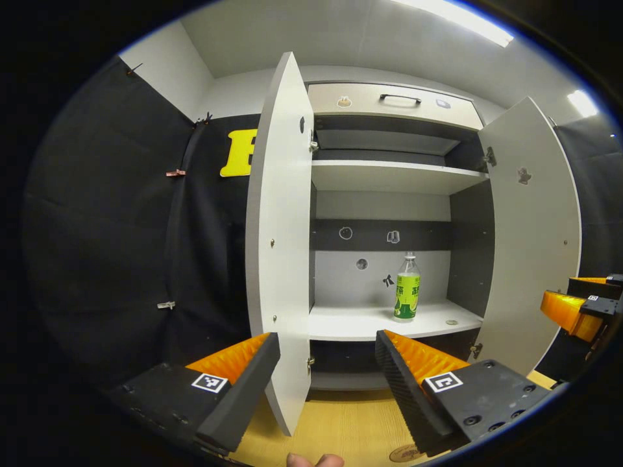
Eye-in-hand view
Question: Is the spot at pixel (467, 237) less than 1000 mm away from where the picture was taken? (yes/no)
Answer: Yes

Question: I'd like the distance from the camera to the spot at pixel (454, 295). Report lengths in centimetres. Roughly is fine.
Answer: 59 cm

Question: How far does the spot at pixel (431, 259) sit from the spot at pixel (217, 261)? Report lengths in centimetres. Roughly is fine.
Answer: 97 cm

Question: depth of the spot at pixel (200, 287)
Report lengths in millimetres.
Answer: 929 mm

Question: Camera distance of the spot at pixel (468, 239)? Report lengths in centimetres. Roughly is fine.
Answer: 54 cm

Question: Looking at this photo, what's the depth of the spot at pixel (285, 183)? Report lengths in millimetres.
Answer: 276 mm

